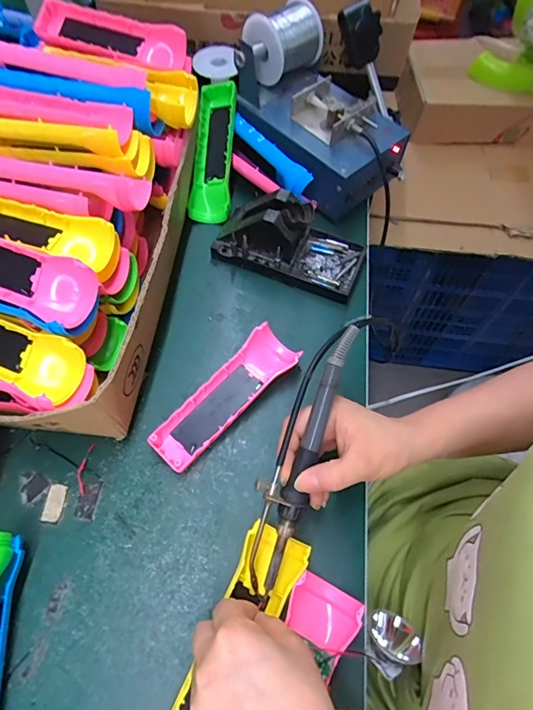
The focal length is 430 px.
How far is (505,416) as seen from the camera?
336mm

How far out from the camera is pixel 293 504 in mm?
304

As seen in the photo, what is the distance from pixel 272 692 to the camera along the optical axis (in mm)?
224

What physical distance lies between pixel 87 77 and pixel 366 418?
0.393 m

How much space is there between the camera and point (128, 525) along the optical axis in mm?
355

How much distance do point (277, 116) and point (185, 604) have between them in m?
0.499

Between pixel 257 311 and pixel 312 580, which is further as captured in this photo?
pixel 257 311

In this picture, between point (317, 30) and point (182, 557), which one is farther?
point (317, 30)

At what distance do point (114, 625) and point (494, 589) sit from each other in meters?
0.267

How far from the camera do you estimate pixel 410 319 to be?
1062 millimetres

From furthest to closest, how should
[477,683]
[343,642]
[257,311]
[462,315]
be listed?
[462,315] → [257,311] → [343,642] → [477,683]

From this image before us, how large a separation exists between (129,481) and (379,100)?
494 mm

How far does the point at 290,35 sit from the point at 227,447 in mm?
436

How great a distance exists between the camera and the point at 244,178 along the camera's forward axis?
20.46 inches

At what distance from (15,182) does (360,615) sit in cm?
43.4

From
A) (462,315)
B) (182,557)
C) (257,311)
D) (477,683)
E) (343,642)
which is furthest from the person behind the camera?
(462,315)

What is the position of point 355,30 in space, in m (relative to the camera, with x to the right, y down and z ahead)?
(0.092, -0.336, 0.444)

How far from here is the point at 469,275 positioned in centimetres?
86.6

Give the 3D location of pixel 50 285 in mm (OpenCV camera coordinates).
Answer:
(-168, -54, 332)

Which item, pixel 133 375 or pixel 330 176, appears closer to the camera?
pixel 133 375

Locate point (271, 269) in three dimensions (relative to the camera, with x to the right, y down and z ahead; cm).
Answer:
(0.6, -9.2, 46.4)

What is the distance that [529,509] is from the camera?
0.226 metres

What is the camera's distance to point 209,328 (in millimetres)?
447
